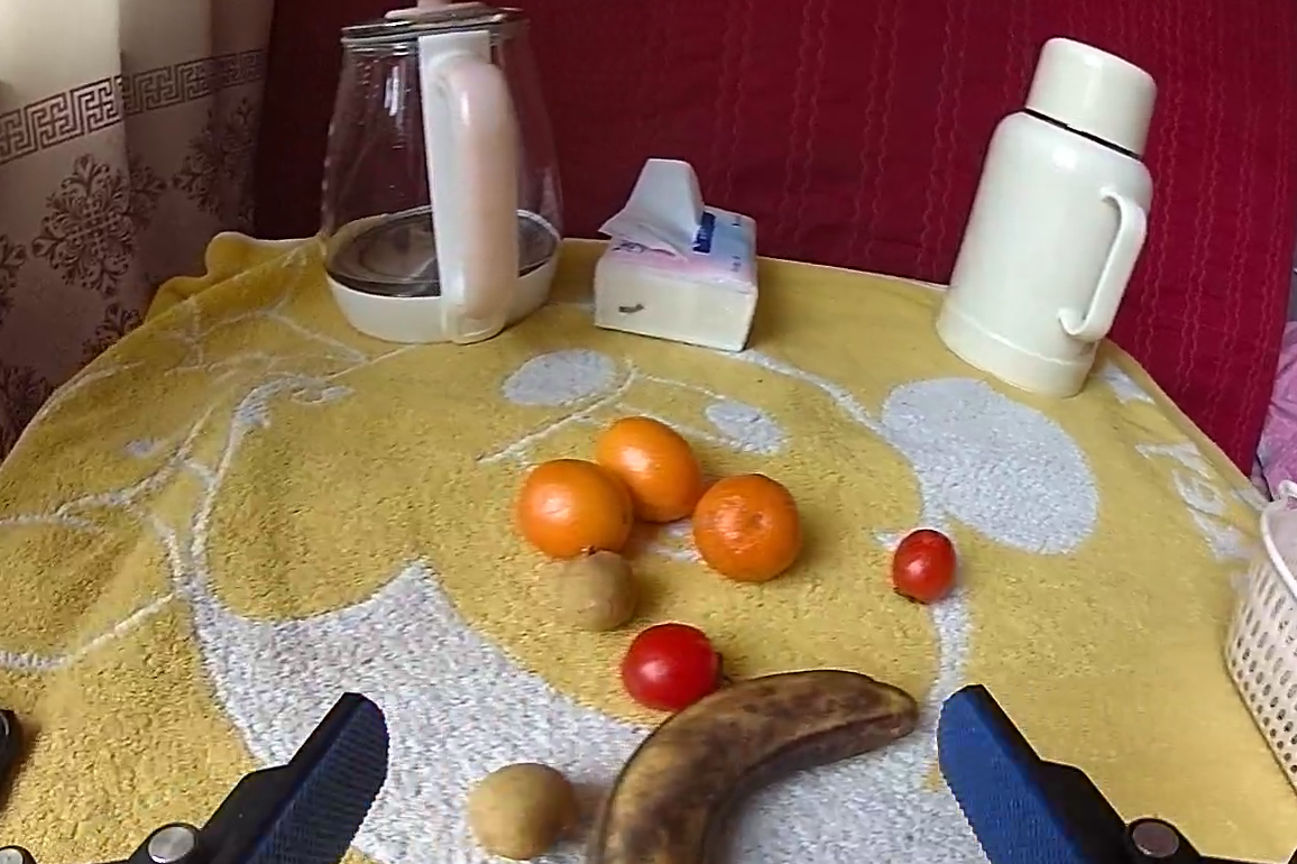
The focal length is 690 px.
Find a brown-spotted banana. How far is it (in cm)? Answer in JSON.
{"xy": [726, 770], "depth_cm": 17.5}
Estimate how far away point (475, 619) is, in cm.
23.4
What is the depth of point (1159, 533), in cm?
31.9
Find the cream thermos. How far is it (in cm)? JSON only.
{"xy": [1051, 220], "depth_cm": 36.8}
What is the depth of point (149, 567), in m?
0.217
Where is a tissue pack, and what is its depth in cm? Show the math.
Position in the image: (678, 265)
Endpoints: (607, 238), (757, 266)
Size in pixels = √((757 − 607)² + (266 − 238)²) = 153 px
True size ≈ 9.1 cm
Depth = focal length × true size / size in pixels = 690 × 9.1 / 153 = 41.0 cm
